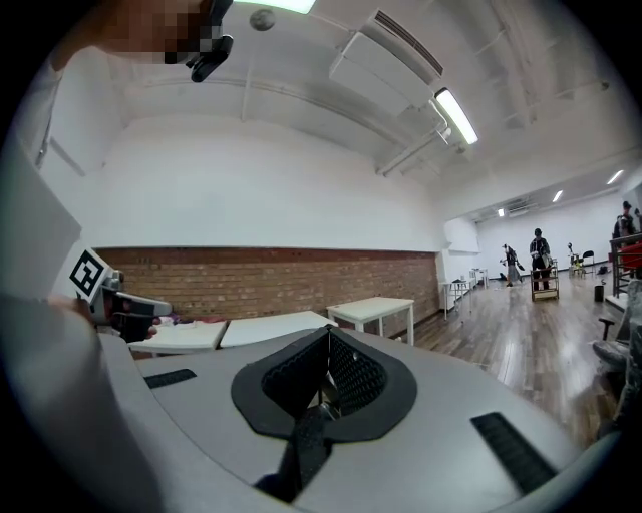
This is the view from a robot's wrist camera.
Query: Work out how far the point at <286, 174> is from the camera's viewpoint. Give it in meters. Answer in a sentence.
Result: The point at <286, 174> sits about 1.53m away.
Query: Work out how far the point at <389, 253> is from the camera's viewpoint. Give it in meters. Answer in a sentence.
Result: The point at <389, 253> sits about 2.30m away.
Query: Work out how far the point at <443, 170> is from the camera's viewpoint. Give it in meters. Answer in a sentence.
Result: The point at <443, 170> sits about 2.72m away.
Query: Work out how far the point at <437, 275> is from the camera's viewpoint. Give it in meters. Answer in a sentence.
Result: The point at <437, 275> sits about 2.97m away.
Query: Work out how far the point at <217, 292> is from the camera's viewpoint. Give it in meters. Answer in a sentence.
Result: The point at <217, 292> sits about 1.19m away.
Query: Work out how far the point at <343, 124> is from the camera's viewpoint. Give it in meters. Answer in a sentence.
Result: The point at <343, 124> sits about 1.69m away.
